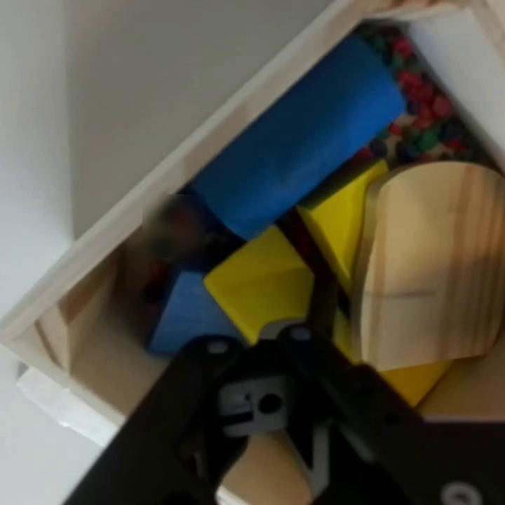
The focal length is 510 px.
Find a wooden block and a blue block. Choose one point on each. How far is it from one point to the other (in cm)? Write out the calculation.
Wooden block: pixel (438, 260), depth ≈ 16.7 cm
Blue block: pixel (189, 316), depth ≈ 15.8 cm
Gap in the image plane ≈ 8.0 cm
Depth gap = 16.7 − 15.8 = 0.9 cm
Total distance = √(gap in the image plane² + depth gap²) = √(8.0² + 0.9²) = 8.1 cm
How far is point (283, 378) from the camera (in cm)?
11.5
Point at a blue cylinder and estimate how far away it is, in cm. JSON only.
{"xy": [301, 137], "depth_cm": 13.9}
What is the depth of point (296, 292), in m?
0.157
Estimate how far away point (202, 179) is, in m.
0.140
